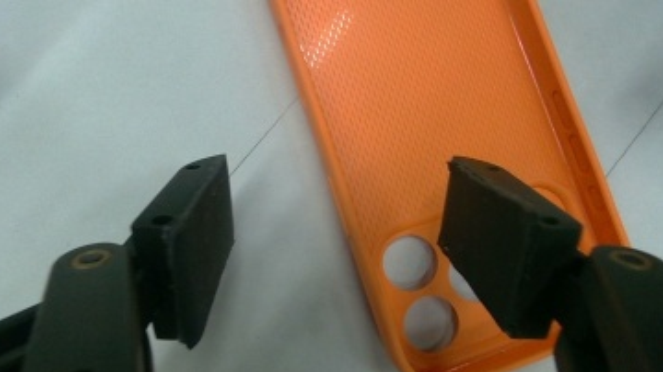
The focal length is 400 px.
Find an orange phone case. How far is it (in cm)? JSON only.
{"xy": [430, 76], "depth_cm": 12.5}
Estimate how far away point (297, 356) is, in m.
0.121
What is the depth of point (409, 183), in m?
0.121
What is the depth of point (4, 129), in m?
0.116
